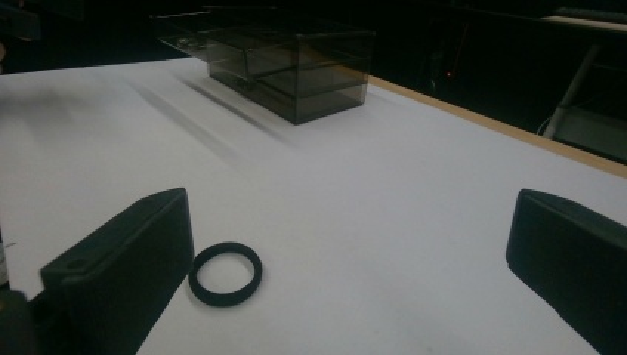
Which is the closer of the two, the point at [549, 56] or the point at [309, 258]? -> The point at [309, 258].
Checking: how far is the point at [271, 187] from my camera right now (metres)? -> 0.295 m.
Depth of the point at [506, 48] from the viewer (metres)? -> 1.732 m.
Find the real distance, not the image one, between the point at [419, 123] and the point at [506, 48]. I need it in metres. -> 1.698 m.
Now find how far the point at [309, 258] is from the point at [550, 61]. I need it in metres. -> 1.767 m.
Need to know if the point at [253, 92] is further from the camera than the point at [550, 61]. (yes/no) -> No.
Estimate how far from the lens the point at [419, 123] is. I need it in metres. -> 0.439 m.
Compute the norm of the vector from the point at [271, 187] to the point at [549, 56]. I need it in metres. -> 1.746 m.
